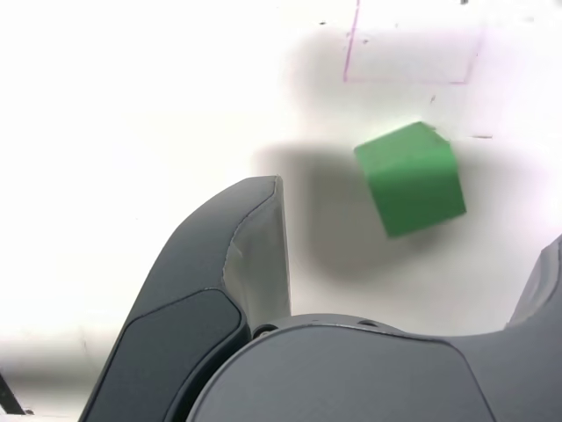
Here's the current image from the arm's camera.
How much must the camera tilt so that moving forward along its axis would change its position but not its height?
about 60°

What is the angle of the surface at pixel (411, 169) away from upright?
about 85°

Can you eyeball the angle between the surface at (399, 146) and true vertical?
about 3°

